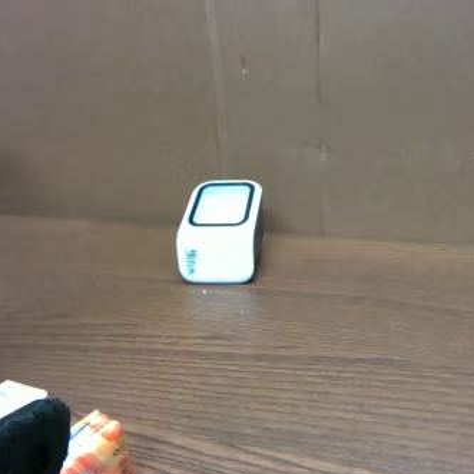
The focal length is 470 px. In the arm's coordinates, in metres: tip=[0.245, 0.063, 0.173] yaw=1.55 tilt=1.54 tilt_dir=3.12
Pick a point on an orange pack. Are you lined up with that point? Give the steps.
Orange pack: pixel (98, 471)
Going straight down, the gripper lands: below the picture
Offset right in the picture ≈ -0.122 m
Offset up in the picture ≈ 0.116 m
Picture right, in the arm's axes = (cos(yaw), sin(yaw)) = (cos(1.55), sin(1.55)) = (0.021, 1.000)
Picture up, in the arm's axes = (-sin(yaw), cos(yaw)) = (-1.000, 0.021)
Move = offset right × picture right + offset up × picture up = -0.122 × (0.021, 1.000) + 0.116 × (-1.000, 0.021) = (-0.119, -0.120) m
Goal = tip + move = (0.245, 0.063) + (-0.119, -0.120) = (0.126, -0.057) m
Distance to move = √((-0.119)² + (-0.120)²) = 0.169 m
Lined up (within 0.02 m)? 0.169 ≥ 0.02, so no
